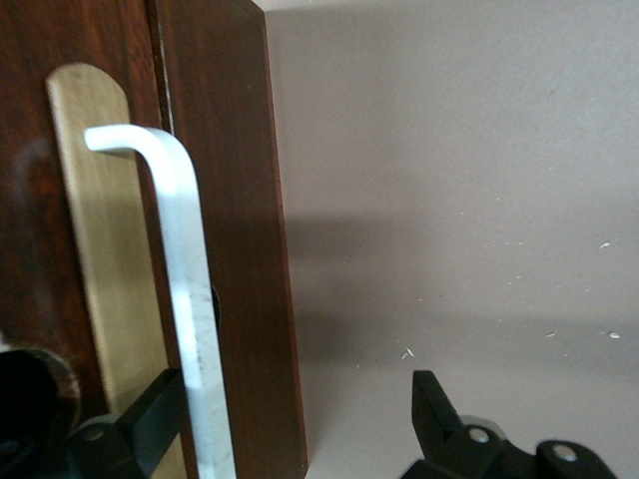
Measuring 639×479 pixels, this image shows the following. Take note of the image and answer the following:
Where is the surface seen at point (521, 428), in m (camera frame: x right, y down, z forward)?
(0.131, 0.121, 0.252)

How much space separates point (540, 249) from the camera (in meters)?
0.23

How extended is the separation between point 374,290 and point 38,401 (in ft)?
0.64

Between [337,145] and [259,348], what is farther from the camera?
[337,145]

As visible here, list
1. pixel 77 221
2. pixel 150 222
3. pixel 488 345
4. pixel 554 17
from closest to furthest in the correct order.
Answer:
pixel 77 221 < pixel 150 222 < pixel 554 17 < pixel 488 345

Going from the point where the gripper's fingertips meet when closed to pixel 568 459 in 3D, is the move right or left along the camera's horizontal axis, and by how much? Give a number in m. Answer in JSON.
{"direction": "right", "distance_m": 0.070}

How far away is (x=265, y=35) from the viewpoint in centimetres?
25.7

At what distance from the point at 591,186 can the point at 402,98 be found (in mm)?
119

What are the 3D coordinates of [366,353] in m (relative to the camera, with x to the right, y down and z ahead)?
(0.032, 0.079, 0.278)

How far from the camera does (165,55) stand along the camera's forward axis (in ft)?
0.52

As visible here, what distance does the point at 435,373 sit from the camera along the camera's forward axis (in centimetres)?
26.4

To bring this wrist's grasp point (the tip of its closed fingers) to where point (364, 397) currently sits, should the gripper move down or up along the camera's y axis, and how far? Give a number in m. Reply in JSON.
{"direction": "down", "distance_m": 0.051}

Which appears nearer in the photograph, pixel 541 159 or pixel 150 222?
pixel 150 222

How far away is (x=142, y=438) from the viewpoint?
116 millimetres

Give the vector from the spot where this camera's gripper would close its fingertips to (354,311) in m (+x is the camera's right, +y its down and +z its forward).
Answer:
(0.033, -0.014, 0.111)

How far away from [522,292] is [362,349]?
113mm

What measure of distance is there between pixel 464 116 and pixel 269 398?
211mm

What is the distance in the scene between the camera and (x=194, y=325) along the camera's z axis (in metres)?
0.13

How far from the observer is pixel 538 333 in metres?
0.24

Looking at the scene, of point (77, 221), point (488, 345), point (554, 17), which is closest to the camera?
point (77, 221)

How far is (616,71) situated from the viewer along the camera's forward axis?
202mm

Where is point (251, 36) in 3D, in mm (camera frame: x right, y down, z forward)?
(-44, -127, 236)

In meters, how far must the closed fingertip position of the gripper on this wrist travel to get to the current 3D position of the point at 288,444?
0.14

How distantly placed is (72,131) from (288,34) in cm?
17.9

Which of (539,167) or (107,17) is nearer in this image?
(107,17)

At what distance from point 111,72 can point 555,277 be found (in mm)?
247

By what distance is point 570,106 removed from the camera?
0.695 feet
